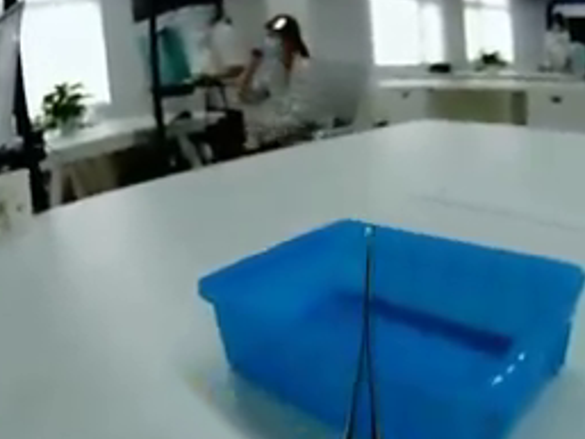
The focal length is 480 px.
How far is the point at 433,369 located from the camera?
0.232 metres

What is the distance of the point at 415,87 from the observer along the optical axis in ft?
10.516

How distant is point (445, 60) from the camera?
211.92 inches

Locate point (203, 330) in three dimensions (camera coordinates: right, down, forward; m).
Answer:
(-0.059, 0.073, 0.307)

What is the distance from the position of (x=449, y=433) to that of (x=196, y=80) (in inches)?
73.74

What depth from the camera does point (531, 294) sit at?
225 millimetres

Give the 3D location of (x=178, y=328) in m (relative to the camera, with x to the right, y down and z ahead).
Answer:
(-0.077, 0.073, 0.312)

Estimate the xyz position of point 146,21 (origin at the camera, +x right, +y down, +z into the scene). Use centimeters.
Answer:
(-64.6, -84.3, 189.1)

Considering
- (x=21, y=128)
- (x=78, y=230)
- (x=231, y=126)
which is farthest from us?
(x=231, y=126)

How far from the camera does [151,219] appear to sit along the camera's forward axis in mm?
580

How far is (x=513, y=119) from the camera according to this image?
3555mm

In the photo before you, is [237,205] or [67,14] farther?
[67,14]

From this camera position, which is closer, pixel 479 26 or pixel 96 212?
pixel 96 212

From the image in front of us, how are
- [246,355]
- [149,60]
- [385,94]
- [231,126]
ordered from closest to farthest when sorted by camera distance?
[246,355] → [149,60] → [231,126] → [385,94]

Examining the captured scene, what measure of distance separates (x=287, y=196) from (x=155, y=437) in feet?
1.374

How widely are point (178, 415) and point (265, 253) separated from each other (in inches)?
4.10

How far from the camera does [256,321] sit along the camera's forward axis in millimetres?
221

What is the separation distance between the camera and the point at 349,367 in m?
0.182

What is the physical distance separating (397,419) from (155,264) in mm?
309

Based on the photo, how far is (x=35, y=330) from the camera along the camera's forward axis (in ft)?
1.067

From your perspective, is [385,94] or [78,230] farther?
[385,94]

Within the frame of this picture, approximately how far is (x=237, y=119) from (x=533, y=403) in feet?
8.338

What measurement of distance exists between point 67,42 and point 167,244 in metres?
4.339
